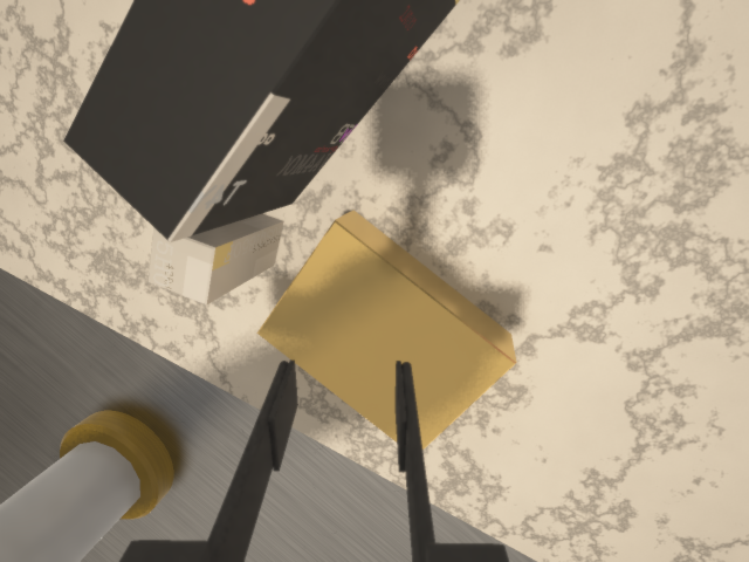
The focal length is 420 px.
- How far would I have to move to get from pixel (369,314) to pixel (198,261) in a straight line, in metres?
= 0.085
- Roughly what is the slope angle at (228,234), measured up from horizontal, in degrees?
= 90
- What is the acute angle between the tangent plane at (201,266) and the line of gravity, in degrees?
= 90
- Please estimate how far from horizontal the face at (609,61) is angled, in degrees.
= 0
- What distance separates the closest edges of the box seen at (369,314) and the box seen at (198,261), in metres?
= 0.020
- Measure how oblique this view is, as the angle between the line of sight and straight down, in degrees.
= 22
